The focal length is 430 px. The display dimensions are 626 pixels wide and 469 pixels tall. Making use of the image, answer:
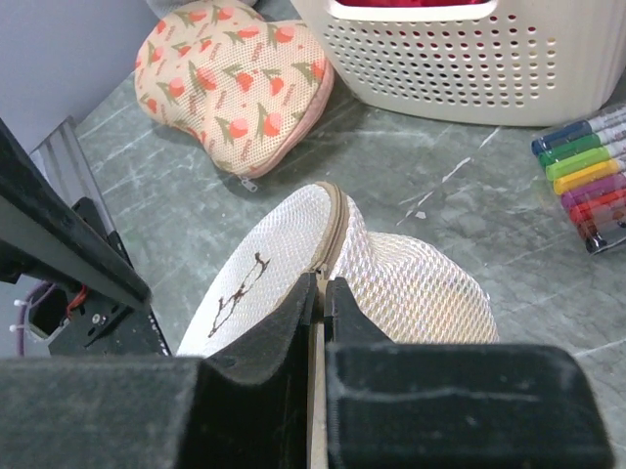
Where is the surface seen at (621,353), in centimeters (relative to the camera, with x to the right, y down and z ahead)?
(19.1, 7.4, 24.8)

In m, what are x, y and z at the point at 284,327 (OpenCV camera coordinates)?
(-0.006, 0.021, 0.097)

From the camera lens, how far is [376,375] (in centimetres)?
3.3

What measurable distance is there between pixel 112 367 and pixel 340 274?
0.13m

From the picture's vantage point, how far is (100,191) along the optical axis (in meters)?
0.57

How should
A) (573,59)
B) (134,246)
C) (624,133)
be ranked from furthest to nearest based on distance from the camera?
(134,246) → (624,133) → (573,59)

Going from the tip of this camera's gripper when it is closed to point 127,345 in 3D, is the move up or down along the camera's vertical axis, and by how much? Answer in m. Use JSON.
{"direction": "down", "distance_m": 0.093}

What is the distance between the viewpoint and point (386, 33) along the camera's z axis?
28.7 cm

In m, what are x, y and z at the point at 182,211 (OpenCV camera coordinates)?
(-0.144, -0.025, 0.481)

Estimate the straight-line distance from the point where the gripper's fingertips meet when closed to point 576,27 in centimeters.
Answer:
21.4

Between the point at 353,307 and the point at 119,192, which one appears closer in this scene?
the point at 353,307

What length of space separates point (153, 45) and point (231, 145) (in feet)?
0.75

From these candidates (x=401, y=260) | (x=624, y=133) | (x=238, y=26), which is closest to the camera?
(x=401, y=260)

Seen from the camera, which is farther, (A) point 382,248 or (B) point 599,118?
(B) point 599,118

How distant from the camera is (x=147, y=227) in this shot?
498 millimetres

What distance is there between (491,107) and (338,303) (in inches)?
10.56

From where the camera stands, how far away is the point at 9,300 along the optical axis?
1.811 ft

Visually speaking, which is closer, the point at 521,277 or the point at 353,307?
the point at 353,307

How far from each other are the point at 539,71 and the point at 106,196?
1.666ft

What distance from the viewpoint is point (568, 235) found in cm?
28.8

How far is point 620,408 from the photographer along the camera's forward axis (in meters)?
0.24

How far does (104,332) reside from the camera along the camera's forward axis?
45.2cm

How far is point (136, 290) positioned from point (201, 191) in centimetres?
35.9

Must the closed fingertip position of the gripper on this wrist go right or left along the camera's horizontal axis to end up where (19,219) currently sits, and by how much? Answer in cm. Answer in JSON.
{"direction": "left", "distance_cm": 8.2}

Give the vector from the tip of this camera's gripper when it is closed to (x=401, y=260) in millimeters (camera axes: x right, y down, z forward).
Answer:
(34, -7, 34)

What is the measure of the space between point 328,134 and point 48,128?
49.5cm

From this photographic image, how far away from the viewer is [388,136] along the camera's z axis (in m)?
0.39
